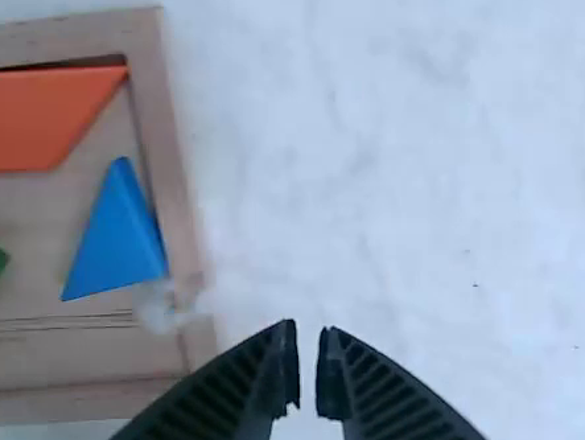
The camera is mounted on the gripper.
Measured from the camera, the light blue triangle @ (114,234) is 6.8 in away.
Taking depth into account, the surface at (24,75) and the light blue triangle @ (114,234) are 1.8 in apart.
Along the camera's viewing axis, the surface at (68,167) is 6.5 in out.
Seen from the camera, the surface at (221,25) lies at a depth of 5.7 in.
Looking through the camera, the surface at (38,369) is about 8.0 in away.
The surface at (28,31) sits 5.7 in from the camera.
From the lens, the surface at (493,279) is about 7.2 in away.
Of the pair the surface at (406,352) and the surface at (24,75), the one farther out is the surface at (406,352).
